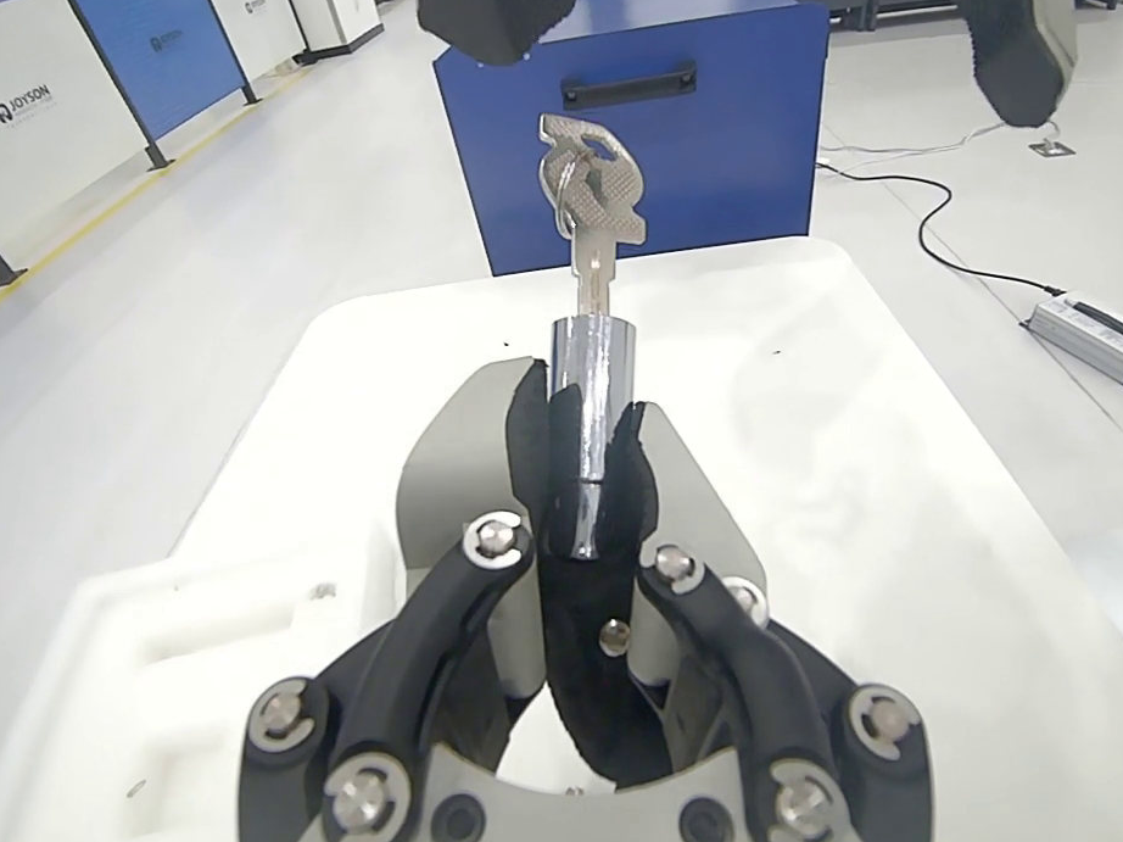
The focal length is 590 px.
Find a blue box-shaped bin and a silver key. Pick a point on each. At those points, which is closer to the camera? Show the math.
Blue box-shaped bin: pixel (698, 62), depth ≈ 58.4 cm
Silver key: pixel (590, 178), depth ≈ 14.0 cm
Comparison: 14.0 < 58.4
Closer to the camera: silver key
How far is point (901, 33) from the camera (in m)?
3.38
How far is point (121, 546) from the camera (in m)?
1.27
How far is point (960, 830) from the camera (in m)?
0.24
